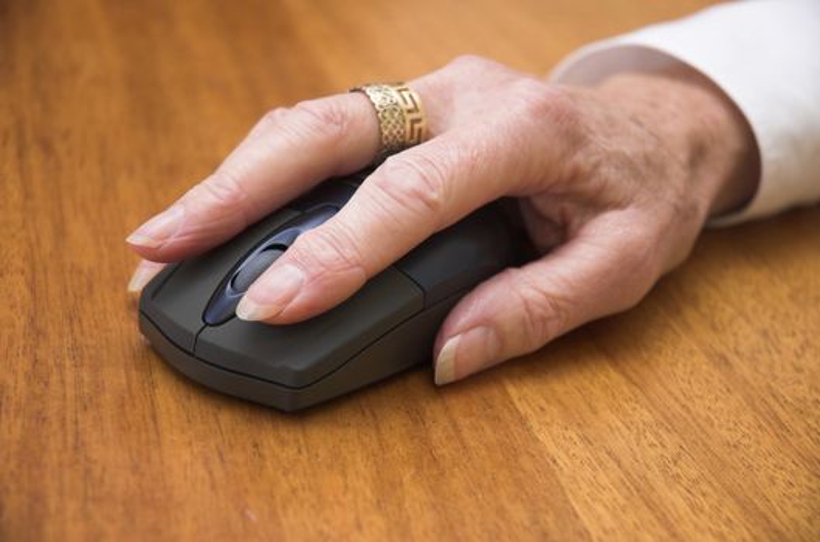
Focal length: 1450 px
1. How far off is the computer mouse at pixel (326, 336) from the gold ring at pixel (396, 116)?
around 3.2 inches
2. What's the minimum gripper opening that fits around the computer mouse at pixel (326, 336)?
around 2.0 inches
3. Along whichever side is longest, how long is the gold ring at pixel (396, 116)?
around 0.8 inches
